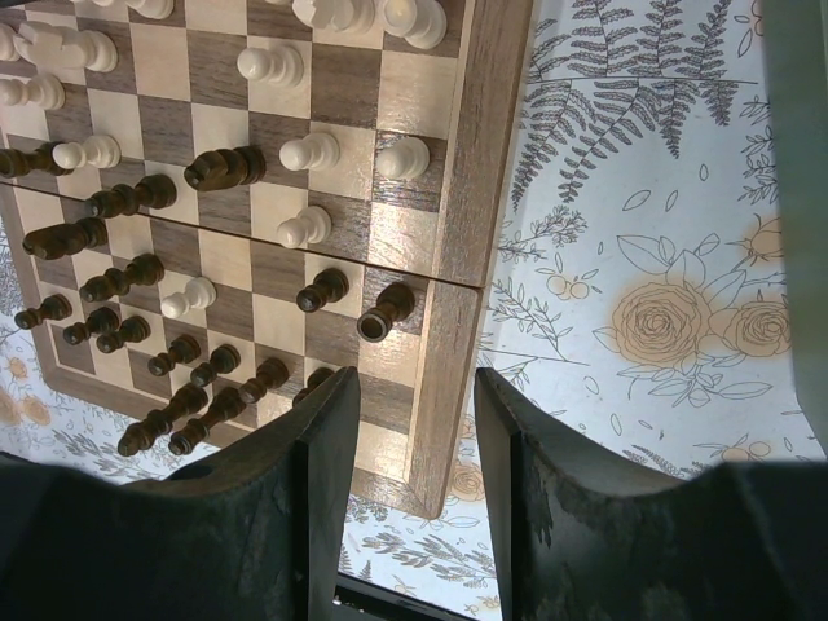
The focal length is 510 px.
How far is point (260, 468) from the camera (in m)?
0.076
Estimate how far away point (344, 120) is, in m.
0.211
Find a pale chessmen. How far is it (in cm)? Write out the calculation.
Location: (199, 291)
Edges: (164, 316), (211, 285)
Apparent span = sqrt((211 - 164)^2 + (316 - 285)^2) = 56 px
Actual span: about 2.8 cm
Depth = focal length * actual span / apparent span = 510 * 2.8 / 56 = 25.5 cm
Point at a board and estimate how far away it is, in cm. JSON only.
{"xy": [174, 102], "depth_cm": 23.3}
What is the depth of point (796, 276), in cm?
20.1
